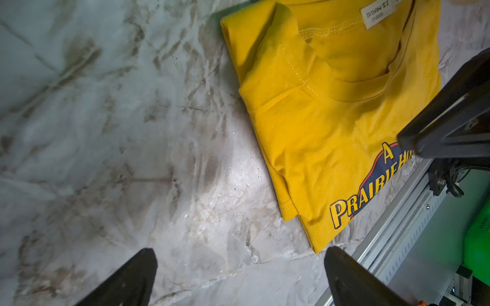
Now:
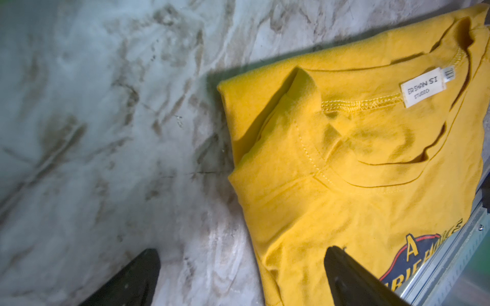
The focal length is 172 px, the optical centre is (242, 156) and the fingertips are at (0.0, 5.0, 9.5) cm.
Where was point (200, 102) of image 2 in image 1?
[192, 49]
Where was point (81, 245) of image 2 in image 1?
[89, 150]
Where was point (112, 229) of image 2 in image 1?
[115, 140]
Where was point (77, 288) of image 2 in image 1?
[82, 187]
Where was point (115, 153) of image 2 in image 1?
[122, 77]
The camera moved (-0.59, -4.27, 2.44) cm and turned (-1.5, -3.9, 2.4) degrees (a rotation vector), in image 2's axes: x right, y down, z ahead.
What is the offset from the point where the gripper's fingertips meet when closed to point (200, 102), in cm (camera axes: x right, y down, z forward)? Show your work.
Match in image 1: (192, 49)
Lens distortion: small
Without the rotation = (192, 49) rotated by (1.5, 3.9, -2.4) degrees = (199, 47)
Disparity in y = 47 - 102 = -55 px
Pixels from centre = 47 - 156 = -109 px
Depth = (focal length × move down - pixels from centre × move ahead) / disparity = (172 × (-4.27) - (-109) × 2.44) / (-55) = (-734.44 - (-265.96)) / (-55) = -468.48 / (-55) = 8.5 cm
Right of the camera ≈ -2.1 cm
Down from the camera ≈ -2.5 cm
From the fingertips = (right, down, depth) - fingertips = (-2.1, -2.5, 8.5) - (0.0, 5.0, 9.5) = (-2.1, -7.5, -1.0) cm
Between the fingers? no
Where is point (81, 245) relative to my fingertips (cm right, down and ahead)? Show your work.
Match in image 1: (89, 150)
Lens distortion: small
Without the rotation = (89, 150) rotated by (1.5, 3.9, -2.4) degrees = (109, 152)
Disparity in y = 152 - 245 = -93 px
Pixels from centre = 152 - 156 = -4 px
Depth = (focal length × move down - pixels from centre × move ahead) / disparity = (172 × (-4.27) - (-4) × 2.44) / (-93) = (-734.44 - (-9.76)) / (-93) = -724.68 / (-93) = 7.8 cm
Right of the camera ≈ -7.3 cm
Down from the camera ≈ 3.8 cm
From the fingertips = (right, down, depth) - fingertips = (-7.3, 3.8, 7.8) - (0.0, 5.0, 9.5) = (-7.3, -1.2, -1.7) cm
Between the fingers? no
